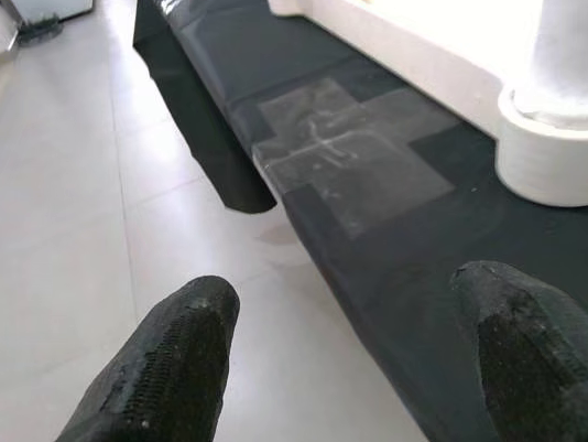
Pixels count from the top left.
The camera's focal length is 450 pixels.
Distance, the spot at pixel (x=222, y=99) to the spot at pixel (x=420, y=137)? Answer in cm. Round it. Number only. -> 21
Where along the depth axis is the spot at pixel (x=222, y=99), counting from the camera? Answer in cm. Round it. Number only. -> 43
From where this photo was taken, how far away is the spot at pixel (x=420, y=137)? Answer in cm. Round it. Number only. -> 31
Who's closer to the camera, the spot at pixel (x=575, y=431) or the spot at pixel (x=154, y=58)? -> spot at pixel (x=575, y=431)
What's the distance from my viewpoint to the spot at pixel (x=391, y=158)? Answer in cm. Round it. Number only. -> 30
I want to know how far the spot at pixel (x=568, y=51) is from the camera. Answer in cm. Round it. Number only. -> 18
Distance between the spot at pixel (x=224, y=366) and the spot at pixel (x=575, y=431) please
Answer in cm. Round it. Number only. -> 6
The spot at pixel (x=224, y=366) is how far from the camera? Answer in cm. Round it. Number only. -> 9
